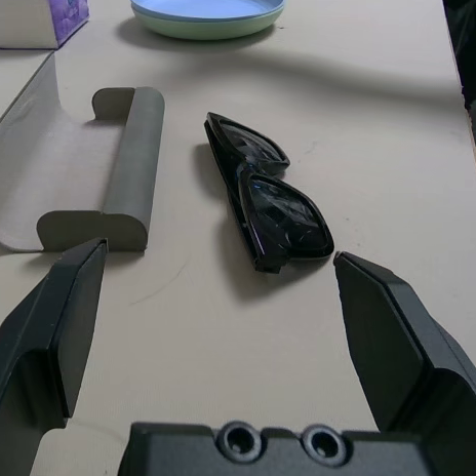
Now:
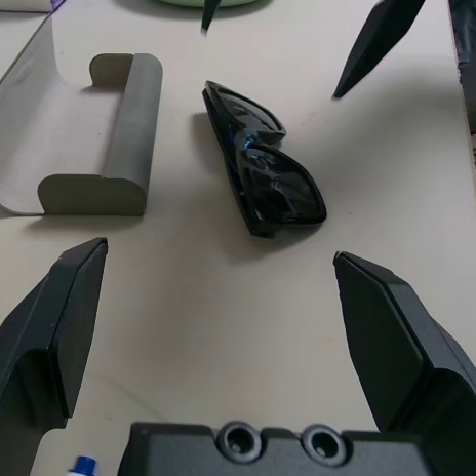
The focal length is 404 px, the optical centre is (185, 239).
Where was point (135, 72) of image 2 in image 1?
[137, 105]
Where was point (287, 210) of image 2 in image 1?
[292, 242]
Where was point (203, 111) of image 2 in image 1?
[205, 142]
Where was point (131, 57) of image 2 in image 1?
[133, 91]
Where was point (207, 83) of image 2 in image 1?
[209, 114]
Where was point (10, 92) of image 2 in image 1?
[11, 129]
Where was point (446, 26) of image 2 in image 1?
[447, 54]
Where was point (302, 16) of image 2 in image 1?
[302, 48]
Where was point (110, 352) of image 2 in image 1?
[109, 397]
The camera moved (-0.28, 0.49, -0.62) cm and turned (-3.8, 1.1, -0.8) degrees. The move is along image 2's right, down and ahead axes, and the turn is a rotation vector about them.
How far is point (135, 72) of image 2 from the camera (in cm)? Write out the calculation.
In image 1: (137, 105)
Lens distortion: small
With the camera's turn undone = (137, 105) rotated by (3.8, -1.1, 0.8) degrees = (130, 73)
Shift in x = 130 - 135 = -5 px, too small to triangulate
Estimated depth ≈ 28.5 cm
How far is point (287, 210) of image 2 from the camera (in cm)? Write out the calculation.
In image 1: (292, 242)
Lens distortion: small
With the camera's turn undone = (292, 242) rotated by (3.8, -1.1, 0.8) degrees = (284, 217)
Shift in y = 217 - 210 = 7 px, too small to triangulate
Estimated depth ≈ 21.2 cm
